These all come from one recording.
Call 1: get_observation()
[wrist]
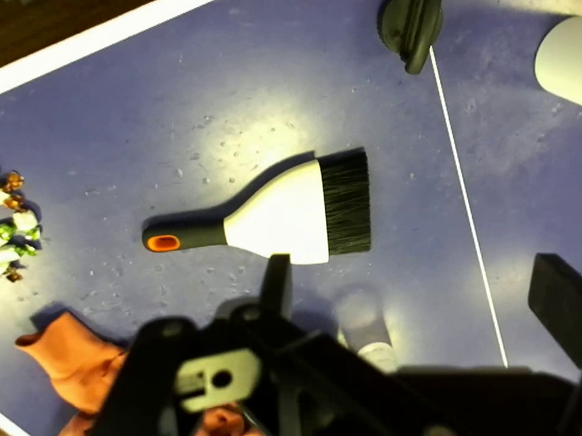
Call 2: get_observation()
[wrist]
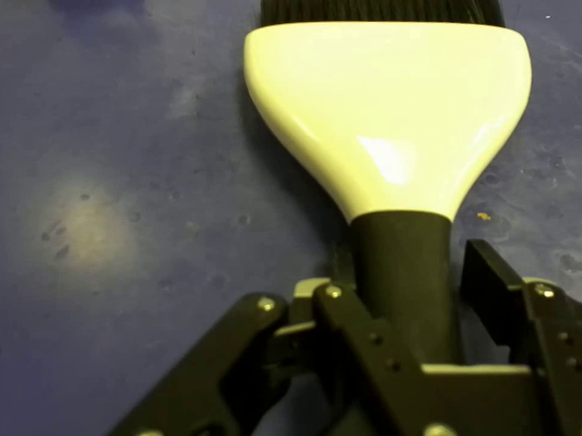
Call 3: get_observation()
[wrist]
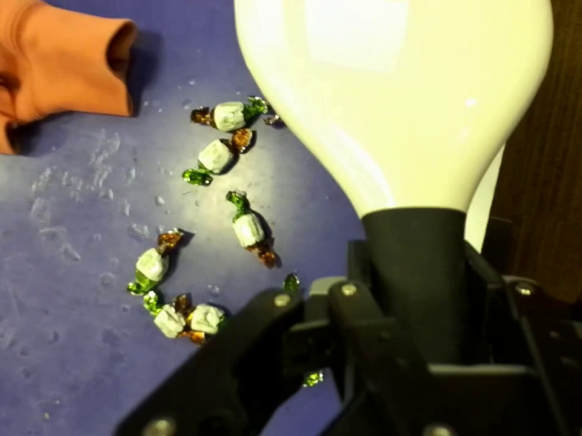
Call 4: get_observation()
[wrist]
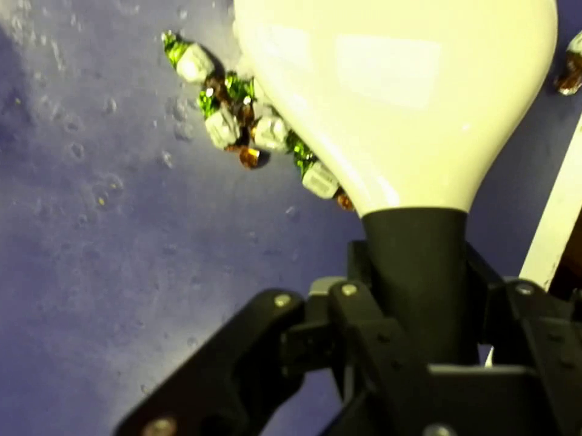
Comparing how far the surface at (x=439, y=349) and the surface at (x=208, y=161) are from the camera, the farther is the surface at (x=208, y=161).
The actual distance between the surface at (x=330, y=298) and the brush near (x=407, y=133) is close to 2.3 inches.
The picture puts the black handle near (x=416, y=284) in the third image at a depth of 5.3 inches.
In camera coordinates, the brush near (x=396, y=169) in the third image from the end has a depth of 6.6 inches.
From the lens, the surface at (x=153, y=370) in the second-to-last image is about 14.3 inches away.
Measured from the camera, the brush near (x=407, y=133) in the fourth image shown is 5.5 inches away.
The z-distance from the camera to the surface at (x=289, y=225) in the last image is 11.9 inches.
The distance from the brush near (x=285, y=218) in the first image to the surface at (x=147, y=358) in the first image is 18.3 inches.
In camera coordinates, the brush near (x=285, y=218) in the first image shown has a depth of 22.2 inches.
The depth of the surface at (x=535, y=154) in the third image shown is 38.5 inches.
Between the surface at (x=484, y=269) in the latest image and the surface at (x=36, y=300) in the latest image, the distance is 13.3 inches.
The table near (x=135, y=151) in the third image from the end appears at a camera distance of 8.7 inches.
